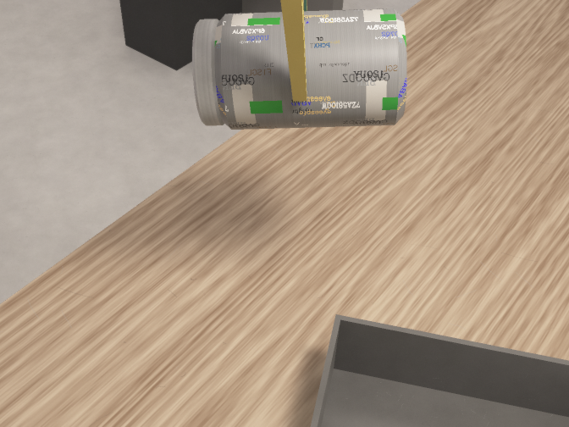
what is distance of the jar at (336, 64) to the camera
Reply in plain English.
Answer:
Somewhere near 471 millimetres.
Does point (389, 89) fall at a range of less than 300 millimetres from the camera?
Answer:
no
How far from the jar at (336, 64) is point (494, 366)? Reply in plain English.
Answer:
Straight line: 297 millimetres.
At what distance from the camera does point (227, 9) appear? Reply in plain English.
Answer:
About 2456 millimetres from the camera.
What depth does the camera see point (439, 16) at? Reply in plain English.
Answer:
Somewhere near 1139 millimetres.
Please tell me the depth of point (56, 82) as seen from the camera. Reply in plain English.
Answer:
Looks like 2318 millimetres.
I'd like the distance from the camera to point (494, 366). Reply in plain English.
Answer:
Somewhere near 601 millimetres.
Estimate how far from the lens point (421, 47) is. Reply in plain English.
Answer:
That's 1070 millimetres.
